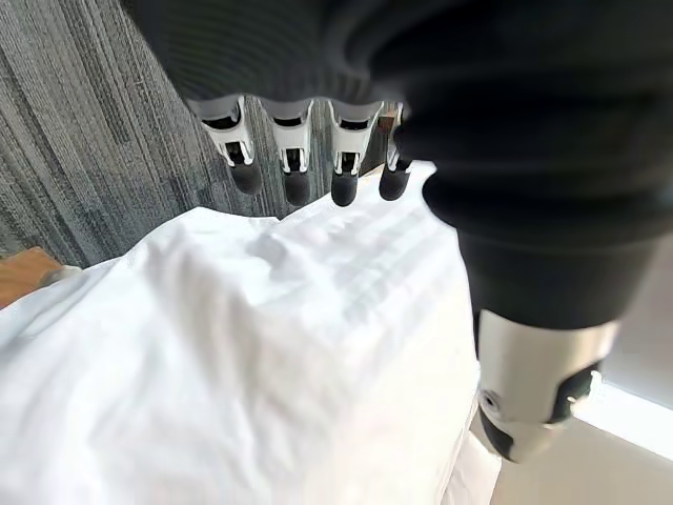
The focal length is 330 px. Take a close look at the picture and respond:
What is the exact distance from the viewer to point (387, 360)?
270mm

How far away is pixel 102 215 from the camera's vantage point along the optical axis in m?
0.504

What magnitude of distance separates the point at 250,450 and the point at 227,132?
200mm

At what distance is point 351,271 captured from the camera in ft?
1.074

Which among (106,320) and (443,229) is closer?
(106,320)

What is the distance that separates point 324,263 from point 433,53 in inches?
11.17

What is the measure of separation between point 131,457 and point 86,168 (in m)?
0.432

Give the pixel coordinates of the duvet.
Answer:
[264,359]

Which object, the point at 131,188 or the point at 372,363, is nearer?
the point at 372,363

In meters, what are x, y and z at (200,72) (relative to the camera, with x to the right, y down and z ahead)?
(-0.031, -0.044, 0.072)

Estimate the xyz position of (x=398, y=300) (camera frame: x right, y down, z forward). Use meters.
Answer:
(0.051, 0.028, 0.310)

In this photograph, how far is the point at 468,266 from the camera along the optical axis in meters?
0.065

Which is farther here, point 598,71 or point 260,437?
point 260,437

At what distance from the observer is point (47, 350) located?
204 millimetres

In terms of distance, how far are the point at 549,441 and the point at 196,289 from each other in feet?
0.807

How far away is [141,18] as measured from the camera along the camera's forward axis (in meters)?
0.059

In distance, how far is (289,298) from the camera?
0.902ft

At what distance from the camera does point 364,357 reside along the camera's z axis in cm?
26.4
